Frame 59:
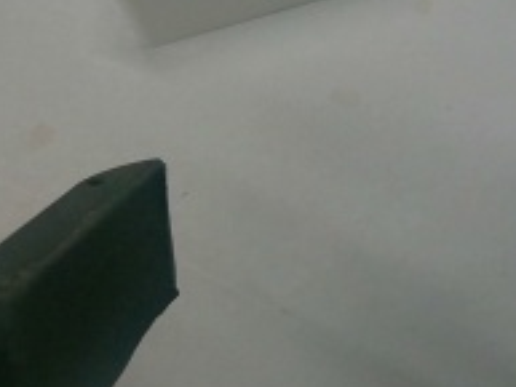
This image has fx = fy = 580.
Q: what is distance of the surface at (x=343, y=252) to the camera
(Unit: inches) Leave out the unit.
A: 5.7
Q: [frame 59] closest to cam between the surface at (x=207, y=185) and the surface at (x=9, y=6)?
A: surface at (x=207, y=185)
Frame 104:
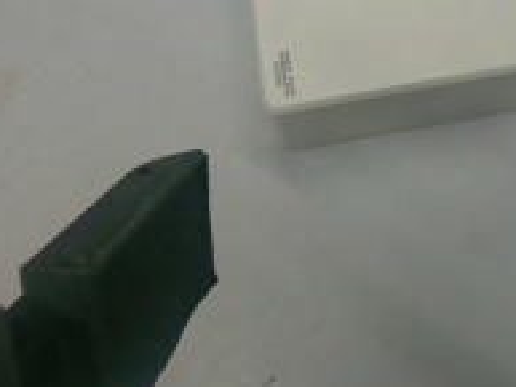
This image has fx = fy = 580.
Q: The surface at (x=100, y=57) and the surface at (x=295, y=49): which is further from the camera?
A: surface at (x=100, y=57)
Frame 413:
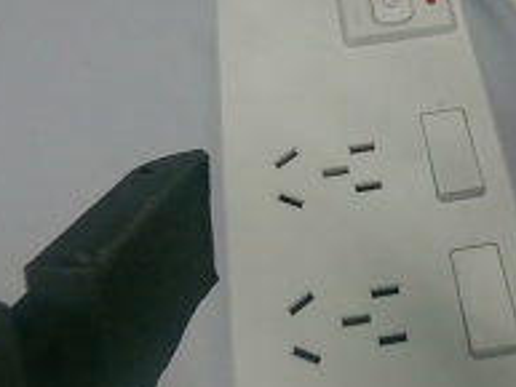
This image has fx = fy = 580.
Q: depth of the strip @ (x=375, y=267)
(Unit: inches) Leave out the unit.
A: 6.3
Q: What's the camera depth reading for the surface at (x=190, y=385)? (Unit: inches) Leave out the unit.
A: 7.3
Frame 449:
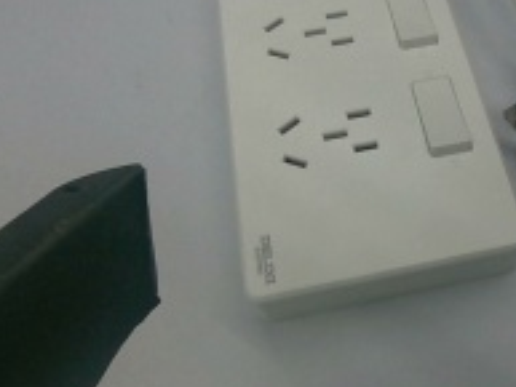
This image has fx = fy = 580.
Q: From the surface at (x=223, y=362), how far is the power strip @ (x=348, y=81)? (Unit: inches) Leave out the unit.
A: 3.9
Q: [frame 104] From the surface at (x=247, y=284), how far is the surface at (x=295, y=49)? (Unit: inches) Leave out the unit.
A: 2.7
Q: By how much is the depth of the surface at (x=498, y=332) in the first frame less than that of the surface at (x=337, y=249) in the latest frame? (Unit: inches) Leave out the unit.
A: 1.8
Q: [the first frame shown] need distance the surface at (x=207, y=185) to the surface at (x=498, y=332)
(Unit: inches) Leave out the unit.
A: 3.3
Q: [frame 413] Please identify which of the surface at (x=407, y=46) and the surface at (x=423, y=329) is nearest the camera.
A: surface at (x=423, y=329)
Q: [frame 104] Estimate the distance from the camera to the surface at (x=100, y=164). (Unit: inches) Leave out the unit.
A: 7.7
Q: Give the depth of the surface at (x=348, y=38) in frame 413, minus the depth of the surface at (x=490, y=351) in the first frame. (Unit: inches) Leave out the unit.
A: 2.4
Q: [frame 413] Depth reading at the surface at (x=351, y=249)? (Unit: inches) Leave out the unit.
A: 6.4
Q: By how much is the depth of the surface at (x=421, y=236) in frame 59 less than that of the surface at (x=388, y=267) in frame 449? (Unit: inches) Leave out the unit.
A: 1.0
